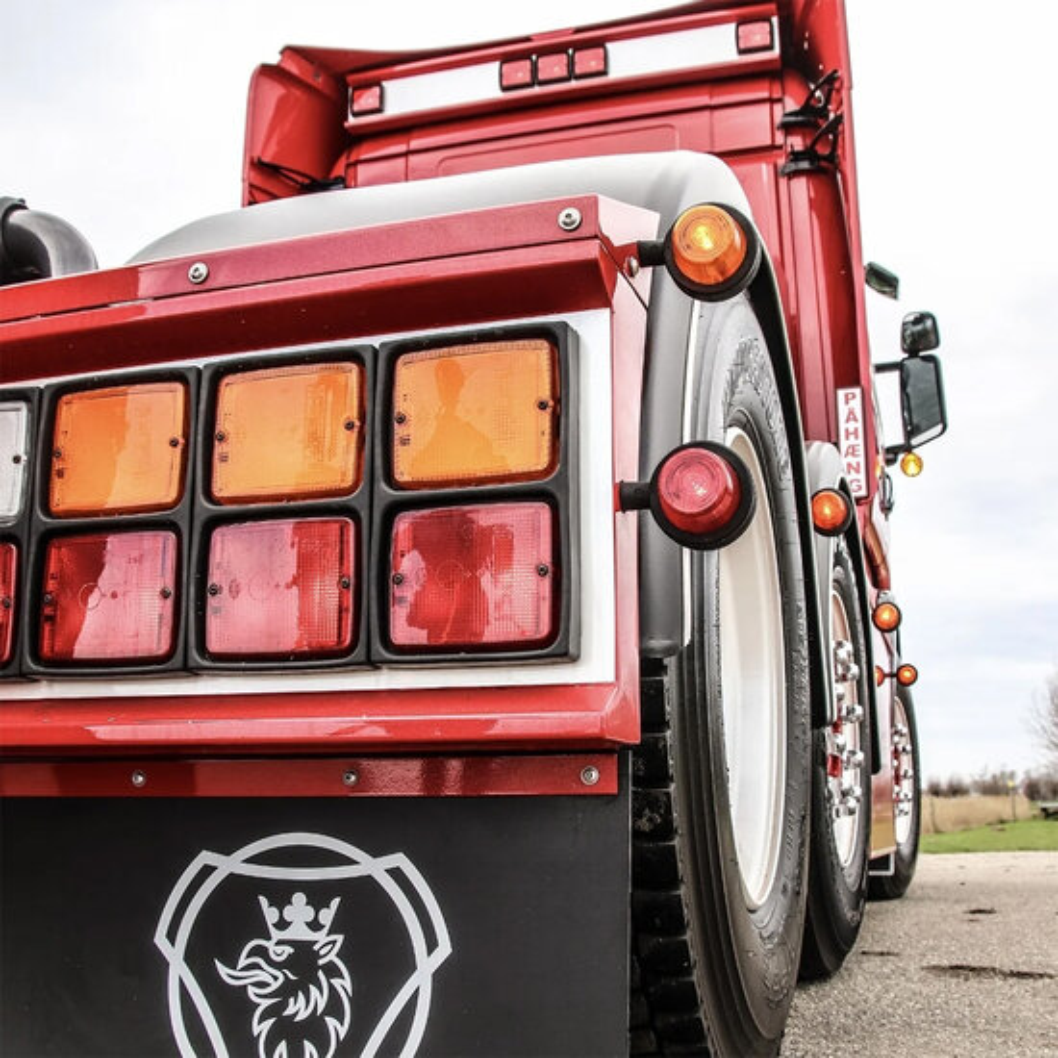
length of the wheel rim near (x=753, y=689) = 0.56 metres.
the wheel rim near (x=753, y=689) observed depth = 2.25 metres.
